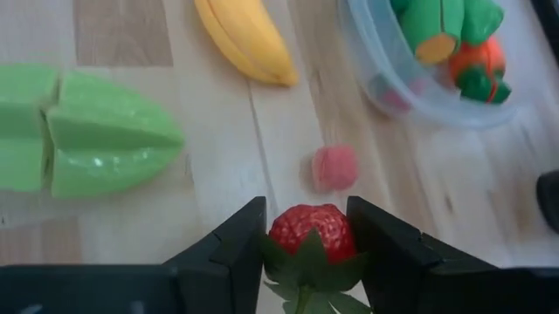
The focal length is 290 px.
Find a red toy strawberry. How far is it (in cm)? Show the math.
Pixel: (311, 228)
Edges: (265, 263), (365, 256)
Size in pixels = sqrt((365 - 265)^2 + (263 - 256)^2) = 100 px
Real size ≈ 3.1 cm
Distance = focal length * real size / size in pixels = 290 * 3.1 / 100 = 9.0 cm
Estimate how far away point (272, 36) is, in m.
0.161
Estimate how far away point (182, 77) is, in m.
0.162
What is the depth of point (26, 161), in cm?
9.6
